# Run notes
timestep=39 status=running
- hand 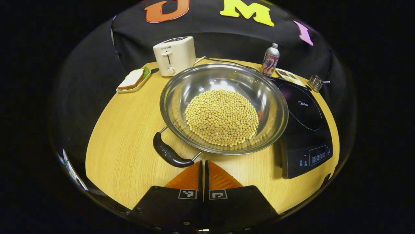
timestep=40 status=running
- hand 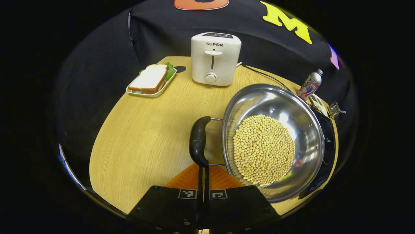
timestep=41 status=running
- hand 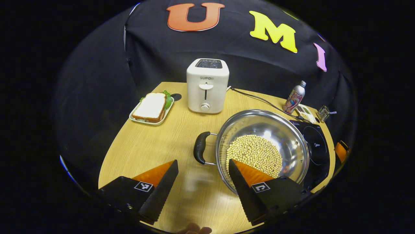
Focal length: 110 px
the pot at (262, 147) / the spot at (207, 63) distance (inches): 14
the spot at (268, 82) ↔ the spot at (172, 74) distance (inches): 24
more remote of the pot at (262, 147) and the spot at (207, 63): spot at (207, 63)
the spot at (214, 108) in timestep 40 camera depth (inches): 10
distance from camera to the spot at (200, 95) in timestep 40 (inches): 10
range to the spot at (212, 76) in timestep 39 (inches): 10
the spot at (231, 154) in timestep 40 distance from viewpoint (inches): 7
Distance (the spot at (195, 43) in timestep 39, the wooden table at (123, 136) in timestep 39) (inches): 26
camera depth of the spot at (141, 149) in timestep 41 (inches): 9
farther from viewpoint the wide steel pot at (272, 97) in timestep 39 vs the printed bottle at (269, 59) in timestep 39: printed bottle
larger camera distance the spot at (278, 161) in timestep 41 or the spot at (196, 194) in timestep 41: spot at (278, 161) in timestep 41
